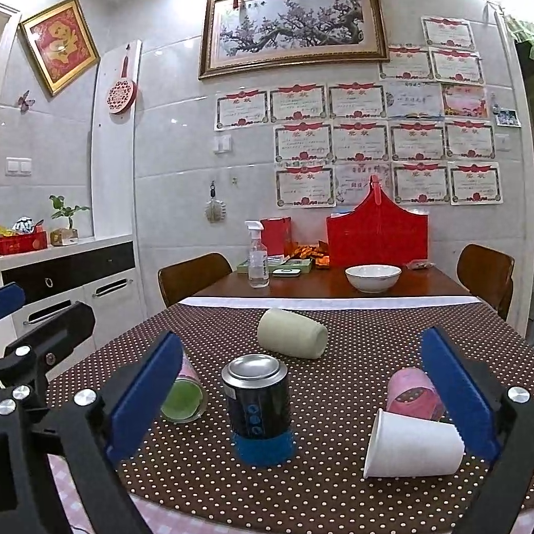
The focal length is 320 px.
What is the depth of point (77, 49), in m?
1.291
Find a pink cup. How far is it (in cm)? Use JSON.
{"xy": [412, 397], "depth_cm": 30.2}
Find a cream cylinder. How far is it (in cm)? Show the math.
Position in the image: (284, 332)
Edge pixels: (258, 325), (326, 343)
Span in the image = √((326 − 258)² + (343 − 325)²) = 70 px
Physical span ≈ 11.8 cm
Distance = focal length × physical span / span in the image = 320 × 11.8 / 70 = 53.9 cm
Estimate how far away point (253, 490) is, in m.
0.231
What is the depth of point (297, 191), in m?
1.450
